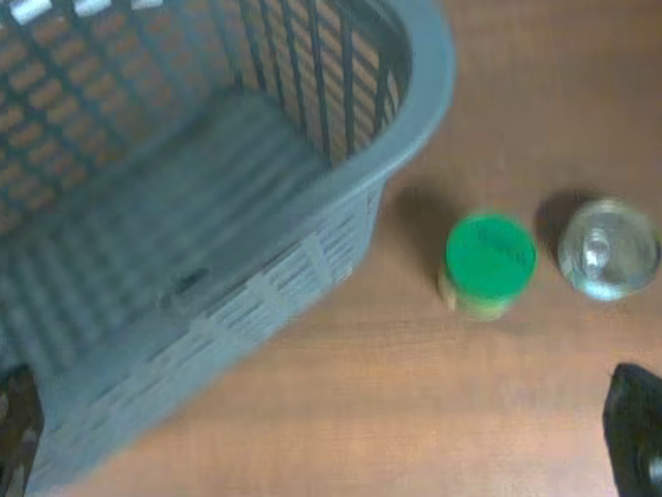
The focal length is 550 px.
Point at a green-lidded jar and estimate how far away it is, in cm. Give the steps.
Position in the image: (491, 253)
Edge pixels: (446, 247), (526, 284)
Size in the image = sqrt((526 - 446)**2 + (284 - 247)**2) = 88 px
Physical size ~ 6.2 cm
Depth = focal length * physical size / size in the image = 550 * 6.2 / 88 = 38.8 cm
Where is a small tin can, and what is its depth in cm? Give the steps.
Position in the image: (610, 243)
Edge pixels: (588, 295), (631, 209)
Size in the image = sqrt((631 - 588)**2 + (295 - 209)**2) = 96 px
Physical size ~ 8.0 cm
Depth = focal length * physical size / size in the image = 550 * 8.0 / 96 = 45.8 cm
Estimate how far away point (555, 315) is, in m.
0.462
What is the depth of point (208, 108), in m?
0.551
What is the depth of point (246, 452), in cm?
44.9
